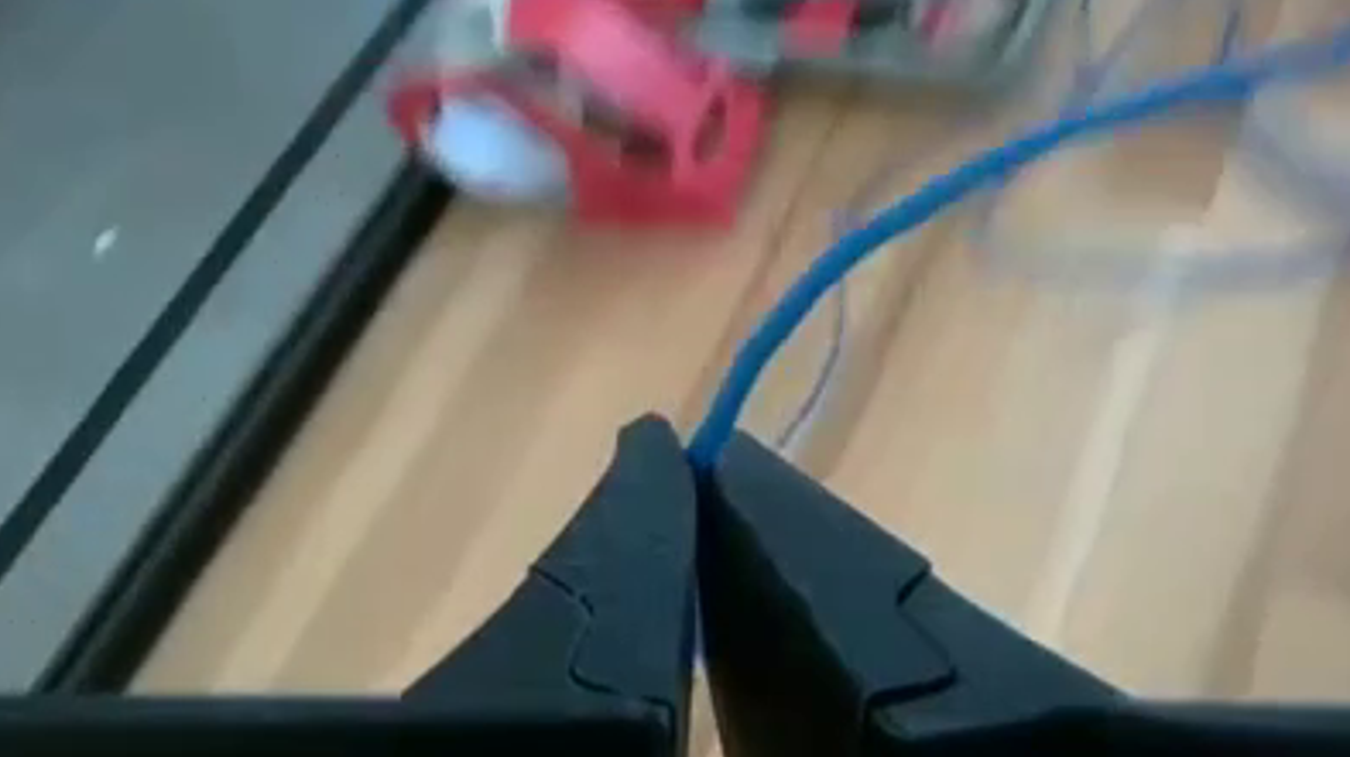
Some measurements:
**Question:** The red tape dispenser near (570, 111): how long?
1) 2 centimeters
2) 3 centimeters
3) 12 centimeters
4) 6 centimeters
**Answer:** 3

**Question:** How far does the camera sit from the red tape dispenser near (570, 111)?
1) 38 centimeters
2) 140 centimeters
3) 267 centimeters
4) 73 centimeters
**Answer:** 1

